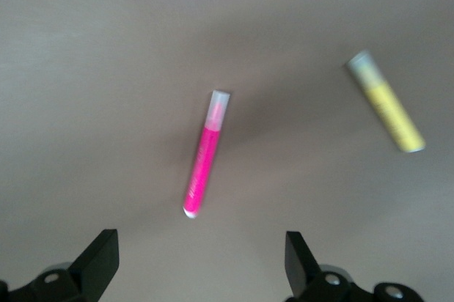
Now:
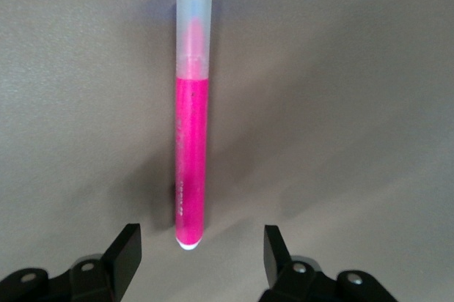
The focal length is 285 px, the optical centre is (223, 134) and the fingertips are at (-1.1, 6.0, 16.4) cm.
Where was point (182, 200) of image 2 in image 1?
[193, 188]
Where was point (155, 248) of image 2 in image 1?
[167, 210]
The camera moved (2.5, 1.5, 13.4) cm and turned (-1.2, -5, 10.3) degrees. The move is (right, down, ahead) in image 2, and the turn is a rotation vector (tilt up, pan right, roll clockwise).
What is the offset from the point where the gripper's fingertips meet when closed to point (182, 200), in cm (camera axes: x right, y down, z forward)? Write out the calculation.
Same point in image 1: (193, 188)
Lens distortion: small
With the camera's turn undone = (193, 188) rotated by (1.2, 5, -10.3) degrees = (227, 184)
Disparity in x = 227 - 182 = 45 px
Pixels from centre = 227 - 223 = 4 px
Depth = (focal length * move right - pixels from centre * move ahead) / disparity = (285 * 2.5 - 4 * 13.4) / 45 = (712.5 - 53.6) / 45 = 658.9 / 45 = 14.6 cm
Right of the camera = (x - centre x) * depth / focal length = (182 - 223) * 14.6 / 285 = -2.1 cm
Down from the camera = (y - centre y) * depth / focal length = (200 - 134) * 14.6 / 285 = 3.4 cm
Offset = (right, down, depth) - fingertips = (-2.1, 3.4, 14.6) - (-1.1, 6.0, 16.4) = (-1.0, -2.6, -1.8) cm
Would closing now pinch that exact spot? no
